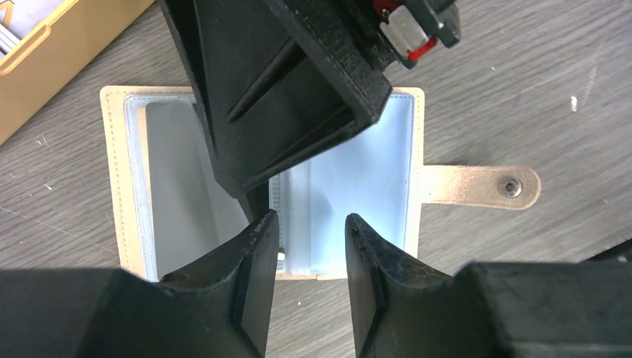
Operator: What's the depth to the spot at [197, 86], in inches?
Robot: 3.8
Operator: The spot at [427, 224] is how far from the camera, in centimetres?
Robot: 18.4
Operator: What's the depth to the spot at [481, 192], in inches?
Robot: 6.5
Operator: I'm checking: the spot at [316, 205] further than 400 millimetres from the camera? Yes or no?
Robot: no
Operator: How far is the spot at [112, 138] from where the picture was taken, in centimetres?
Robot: 15.8
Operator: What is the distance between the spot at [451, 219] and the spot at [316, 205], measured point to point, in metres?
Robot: 0.080
